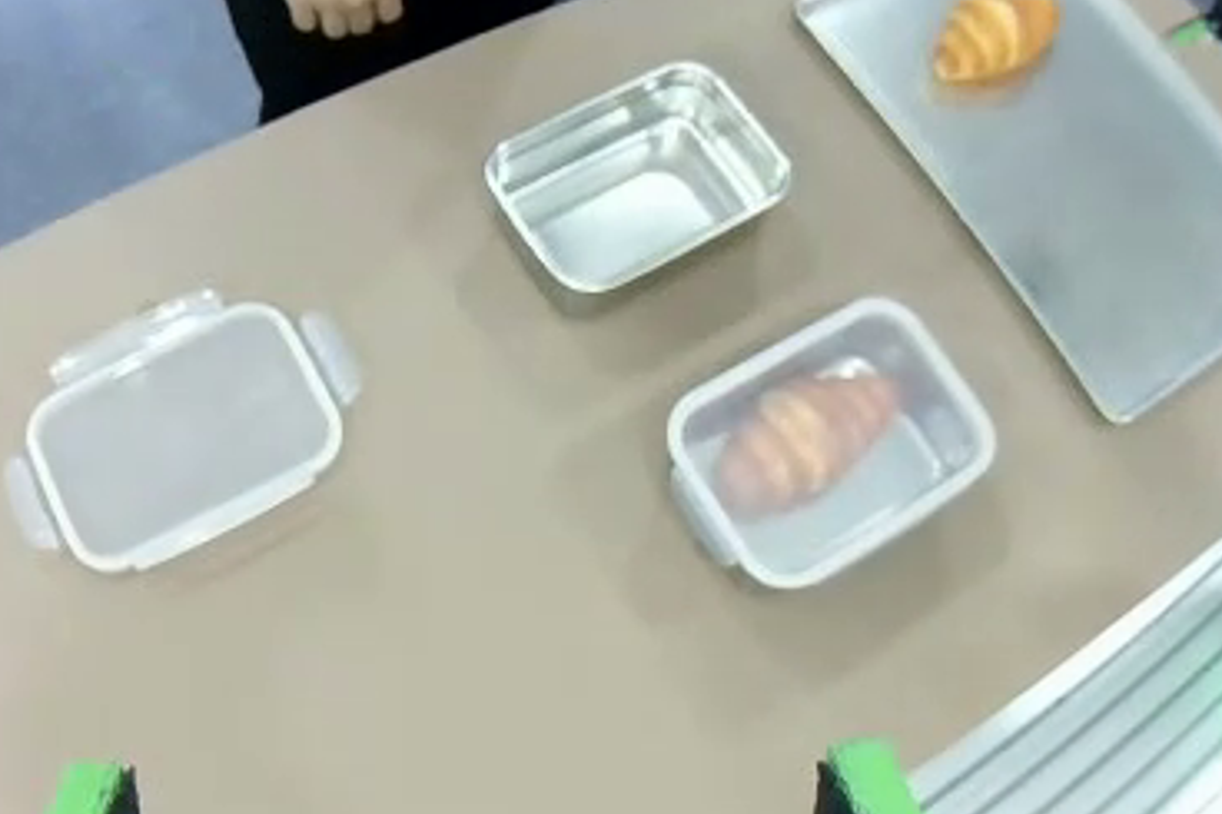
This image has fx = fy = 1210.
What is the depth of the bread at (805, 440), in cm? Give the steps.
Actual size: about 7.1 cm
Endpoints: (762, 397), (841, 476)
Size in the image = sqrt((841 - 762)^2 + (476 - 397)^2) = 112 px
Distance = focal length * actual size / size in the image = 1210 * 7.1 / 112 = 76.7 cm
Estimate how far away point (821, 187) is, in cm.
83.3
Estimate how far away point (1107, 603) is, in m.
0.730
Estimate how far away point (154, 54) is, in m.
1.923
